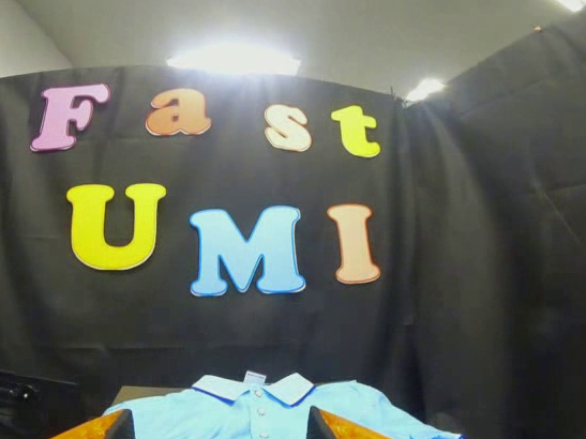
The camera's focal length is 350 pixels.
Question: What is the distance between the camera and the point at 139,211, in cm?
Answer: Close to 104.0 cm.

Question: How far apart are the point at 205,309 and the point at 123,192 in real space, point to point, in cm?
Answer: Roughly 51.1 cm in a straight line.

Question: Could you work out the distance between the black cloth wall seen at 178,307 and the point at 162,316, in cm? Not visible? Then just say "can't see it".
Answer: Around 5.8 cm.

